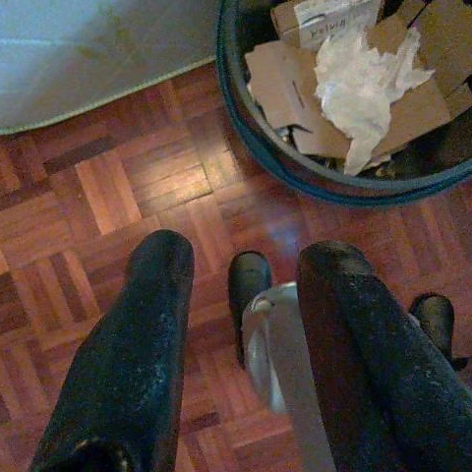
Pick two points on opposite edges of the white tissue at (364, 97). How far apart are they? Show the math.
True size ≈ 12.5 cm
Endpoints: (323, 113), (432, 73)
Size in pixels = √((432 − 323)² + (113 − 73)²) = 116 px
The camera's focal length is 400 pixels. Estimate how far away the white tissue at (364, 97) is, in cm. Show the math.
Distance = focal length × true size / size in pixels = 400 × 12.5 / 116 = 43.1 cm
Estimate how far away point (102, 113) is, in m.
0.625
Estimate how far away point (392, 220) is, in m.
0.621
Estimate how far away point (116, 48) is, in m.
0.478
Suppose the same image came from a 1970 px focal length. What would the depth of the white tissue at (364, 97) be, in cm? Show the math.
Distance = focal length × true size / size in pixels = 1970 × 12.5 / 116 = 212.3 cm
